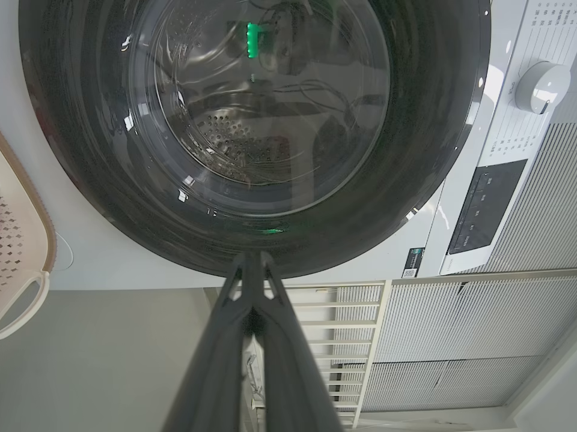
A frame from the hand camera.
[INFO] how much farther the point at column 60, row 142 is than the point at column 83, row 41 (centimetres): 4.4
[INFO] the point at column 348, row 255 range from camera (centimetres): 42.1
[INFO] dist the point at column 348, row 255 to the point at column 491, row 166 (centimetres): 22.6
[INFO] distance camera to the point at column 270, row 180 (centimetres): 42.0
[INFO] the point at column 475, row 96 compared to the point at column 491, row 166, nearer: point at column 475, row 96
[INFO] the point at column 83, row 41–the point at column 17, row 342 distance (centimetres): 54.1
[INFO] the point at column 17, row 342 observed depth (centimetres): 47.5
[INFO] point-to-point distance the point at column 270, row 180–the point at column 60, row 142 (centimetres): 26.5
